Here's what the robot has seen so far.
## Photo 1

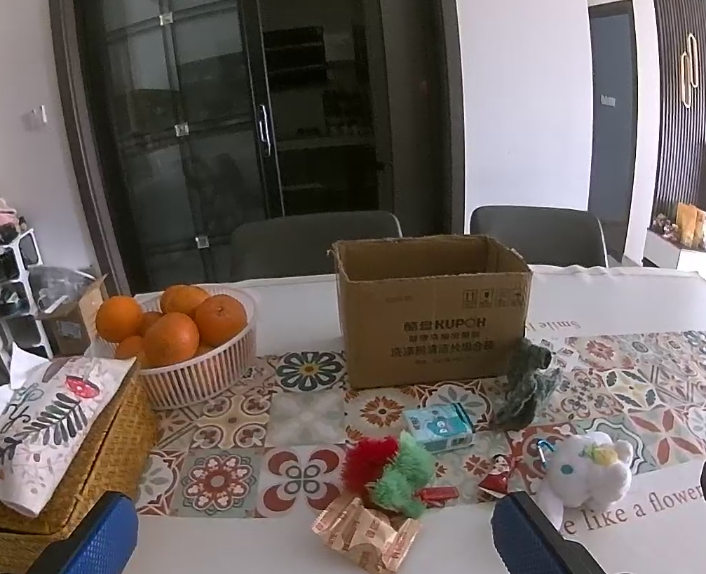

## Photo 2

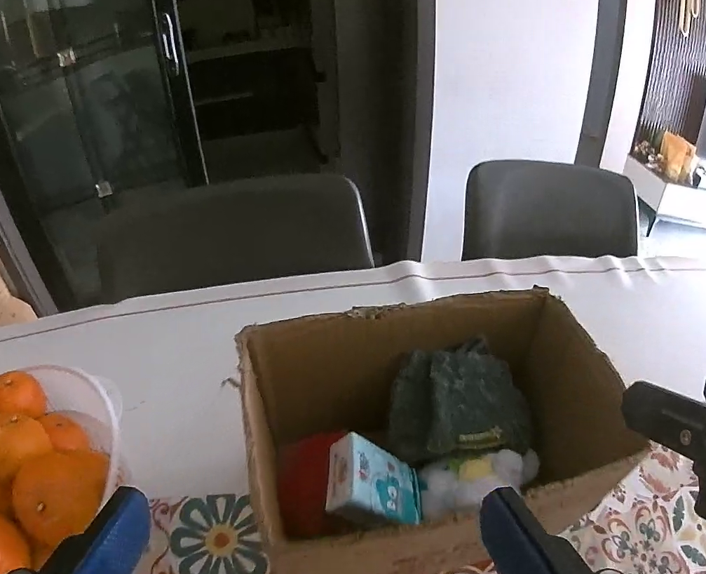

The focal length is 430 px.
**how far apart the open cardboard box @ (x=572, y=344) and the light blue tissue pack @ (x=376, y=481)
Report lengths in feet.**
0.6 ft.

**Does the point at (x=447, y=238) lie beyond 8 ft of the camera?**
No.

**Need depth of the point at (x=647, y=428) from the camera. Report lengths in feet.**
0.4 ft.

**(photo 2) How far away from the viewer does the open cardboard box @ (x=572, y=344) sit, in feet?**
0.9 ft.

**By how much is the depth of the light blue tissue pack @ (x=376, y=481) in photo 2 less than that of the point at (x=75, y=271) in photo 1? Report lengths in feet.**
4.3 ft.

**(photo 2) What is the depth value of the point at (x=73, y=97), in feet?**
3.6 ft.

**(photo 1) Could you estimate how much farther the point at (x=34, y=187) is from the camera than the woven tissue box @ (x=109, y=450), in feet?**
3.8 ft.

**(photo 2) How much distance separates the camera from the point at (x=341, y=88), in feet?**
4.7 ft.

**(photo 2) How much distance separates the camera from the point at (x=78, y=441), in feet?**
1.0 ft.

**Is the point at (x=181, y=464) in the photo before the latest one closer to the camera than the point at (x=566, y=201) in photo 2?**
Yes.

